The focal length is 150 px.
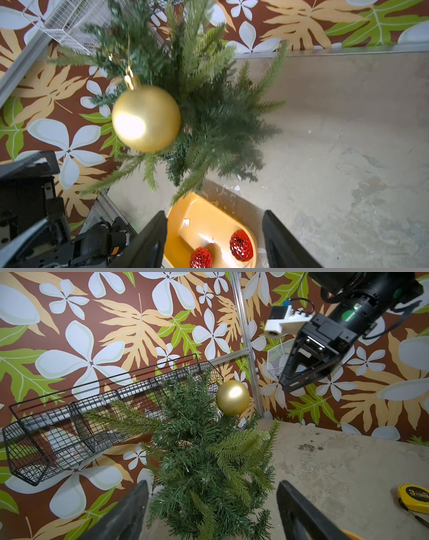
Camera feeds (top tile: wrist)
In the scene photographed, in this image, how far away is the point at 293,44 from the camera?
0.495 metres

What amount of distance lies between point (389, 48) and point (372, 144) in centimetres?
24.7

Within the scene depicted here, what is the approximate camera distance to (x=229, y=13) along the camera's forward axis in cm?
49.5

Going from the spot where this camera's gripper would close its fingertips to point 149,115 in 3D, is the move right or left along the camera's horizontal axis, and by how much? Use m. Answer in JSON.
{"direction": "left", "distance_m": 0.053}

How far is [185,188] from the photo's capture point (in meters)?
0.178

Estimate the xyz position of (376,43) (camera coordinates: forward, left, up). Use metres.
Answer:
(0.393, -0.426, 0.220)

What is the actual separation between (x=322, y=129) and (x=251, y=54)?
0.371 m

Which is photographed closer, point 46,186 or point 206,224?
point 46,186

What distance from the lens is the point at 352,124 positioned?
34.4 centimetres

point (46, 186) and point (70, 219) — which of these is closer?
point (46, 186)

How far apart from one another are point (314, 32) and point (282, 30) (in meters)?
0.089

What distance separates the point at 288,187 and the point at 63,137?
783mm

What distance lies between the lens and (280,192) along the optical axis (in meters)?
0.364

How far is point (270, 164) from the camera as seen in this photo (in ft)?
1.303

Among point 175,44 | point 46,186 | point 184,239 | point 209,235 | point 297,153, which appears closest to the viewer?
point 175,44

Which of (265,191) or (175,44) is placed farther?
(265,191)

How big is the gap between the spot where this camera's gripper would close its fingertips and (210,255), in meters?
0.353

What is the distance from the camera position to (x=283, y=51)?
0.649 feet

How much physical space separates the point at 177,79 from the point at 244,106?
9.4cm

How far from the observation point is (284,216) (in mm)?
344

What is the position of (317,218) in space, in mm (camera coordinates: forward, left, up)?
(316, -218, -166)

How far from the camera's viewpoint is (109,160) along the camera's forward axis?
72.2cm

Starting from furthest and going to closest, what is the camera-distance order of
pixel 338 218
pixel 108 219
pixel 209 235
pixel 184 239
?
pixel 108 219 > pixel 184 239 > pixel 209 235 > pixel 338 218

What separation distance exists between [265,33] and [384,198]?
501 millimetres

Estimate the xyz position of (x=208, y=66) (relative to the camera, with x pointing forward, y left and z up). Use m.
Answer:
(0.165, 0.005, 0.068)

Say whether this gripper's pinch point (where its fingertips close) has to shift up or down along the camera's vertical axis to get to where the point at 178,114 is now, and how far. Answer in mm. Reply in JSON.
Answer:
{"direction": "up", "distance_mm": 67}

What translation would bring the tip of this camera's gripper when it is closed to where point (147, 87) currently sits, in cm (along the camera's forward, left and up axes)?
(3.2, 5.7, 8.7)
